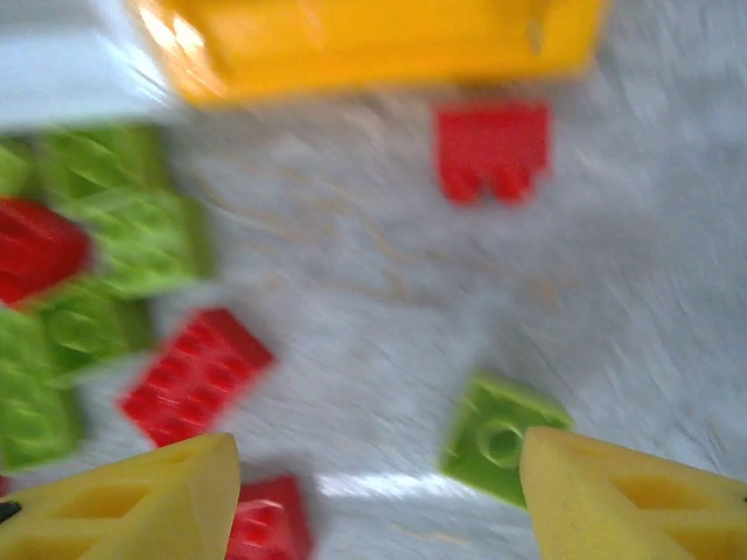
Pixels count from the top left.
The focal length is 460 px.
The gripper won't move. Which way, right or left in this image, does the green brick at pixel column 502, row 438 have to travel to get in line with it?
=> left
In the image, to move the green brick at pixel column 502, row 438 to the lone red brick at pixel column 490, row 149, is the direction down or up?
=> up
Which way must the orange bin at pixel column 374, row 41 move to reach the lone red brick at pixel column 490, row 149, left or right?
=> right
